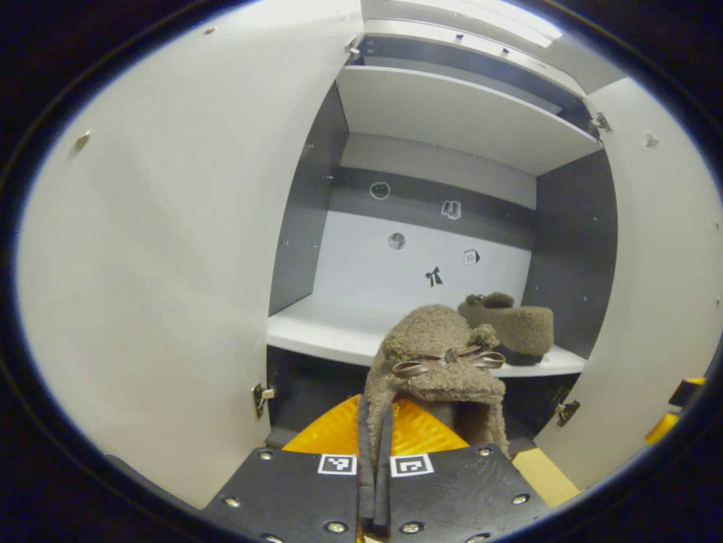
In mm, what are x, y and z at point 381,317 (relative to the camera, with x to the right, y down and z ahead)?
(37, 98, 438)

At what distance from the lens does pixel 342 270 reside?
1.625ft

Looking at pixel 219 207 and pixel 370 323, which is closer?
pixel 219 207

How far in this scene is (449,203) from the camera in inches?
18.70

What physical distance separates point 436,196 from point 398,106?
232 mm

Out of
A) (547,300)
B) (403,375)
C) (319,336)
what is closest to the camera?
(403,375)

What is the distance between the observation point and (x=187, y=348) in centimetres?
12.9

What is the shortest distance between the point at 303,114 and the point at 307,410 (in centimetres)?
46.2

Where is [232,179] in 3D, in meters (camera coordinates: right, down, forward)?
(-0.096, -0.077, 0.148)

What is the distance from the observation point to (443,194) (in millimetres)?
474

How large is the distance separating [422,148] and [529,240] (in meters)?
0.35

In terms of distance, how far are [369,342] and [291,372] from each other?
16.6cm

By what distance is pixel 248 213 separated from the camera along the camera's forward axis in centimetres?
18.4

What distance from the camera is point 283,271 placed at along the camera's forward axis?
322mm

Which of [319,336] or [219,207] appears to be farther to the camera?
[319,336]

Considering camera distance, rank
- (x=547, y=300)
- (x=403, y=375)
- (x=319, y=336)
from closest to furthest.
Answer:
1. (x=403, y=375)
2. (x=319, y=336)
3. (x=547, y=300)

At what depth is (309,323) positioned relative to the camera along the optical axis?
0.33m

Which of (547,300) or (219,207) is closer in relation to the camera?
(219,207)

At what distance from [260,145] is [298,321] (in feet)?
0.87

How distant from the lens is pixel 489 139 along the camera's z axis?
1.282 ft

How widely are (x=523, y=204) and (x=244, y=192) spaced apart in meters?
0.59

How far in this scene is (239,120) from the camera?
0.408 feet

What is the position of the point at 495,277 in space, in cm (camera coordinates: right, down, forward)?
(30.3, 1.4, 48.8)
